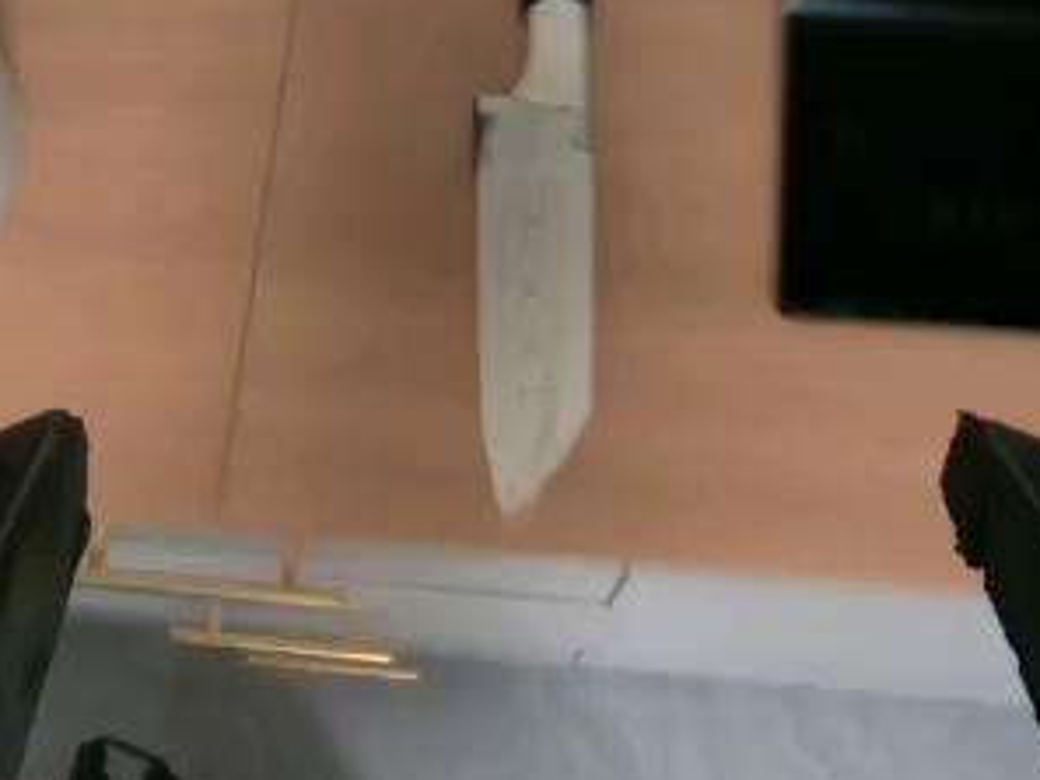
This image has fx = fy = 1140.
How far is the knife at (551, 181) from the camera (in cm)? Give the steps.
Physical size: about 4.3 cm
Opposite edges: (478, 182), (593, 181)
Apparent size = sqrt((593 - 478)^2 + (182 - 181)^2) = 115 px
Depth = focal length * physical size / apparent size = 1140 * 4.3 / 115 = 42.6 cm
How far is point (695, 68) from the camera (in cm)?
44.7
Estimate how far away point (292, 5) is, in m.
0.47
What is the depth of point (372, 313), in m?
0.43
